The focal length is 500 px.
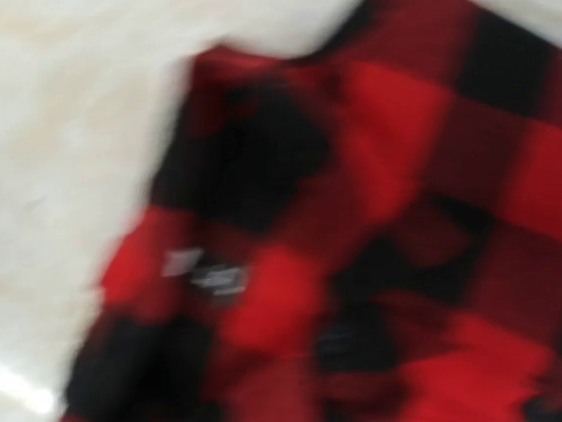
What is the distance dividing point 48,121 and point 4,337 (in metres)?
0.110

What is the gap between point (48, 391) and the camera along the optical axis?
0.228 metres

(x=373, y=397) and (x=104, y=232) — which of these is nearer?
(x=373, y=397)

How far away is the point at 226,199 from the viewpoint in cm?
18.9

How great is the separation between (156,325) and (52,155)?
0.113 m

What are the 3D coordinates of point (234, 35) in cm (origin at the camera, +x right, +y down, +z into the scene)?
(-2.3, -8.5, 23.5)

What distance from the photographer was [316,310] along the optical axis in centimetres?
18.4

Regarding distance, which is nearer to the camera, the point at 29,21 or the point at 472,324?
the point at 472,324

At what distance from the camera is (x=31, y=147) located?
234 mm

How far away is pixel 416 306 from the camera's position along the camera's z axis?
178 mm

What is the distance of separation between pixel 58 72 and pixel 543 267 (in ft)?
0.774

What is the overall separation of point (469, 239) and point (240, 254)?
0.280 ft

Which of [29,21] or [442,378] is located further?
[29,21]

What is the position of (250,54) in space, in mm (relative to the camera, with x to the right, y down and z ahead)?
(-14, -73, 230)

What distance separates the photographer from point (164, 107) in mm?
233

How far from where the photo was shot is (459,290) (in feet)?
0.572

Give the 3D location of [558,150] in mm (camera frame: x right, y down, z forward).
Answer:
(104, -22, 173)

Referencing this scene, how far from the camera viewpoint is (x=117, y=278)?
0.180m

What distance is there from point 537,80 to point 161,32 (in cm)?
17.2

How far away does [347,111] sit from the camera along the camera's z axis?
0.618ft

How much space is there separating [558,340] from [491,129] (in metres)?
0.083
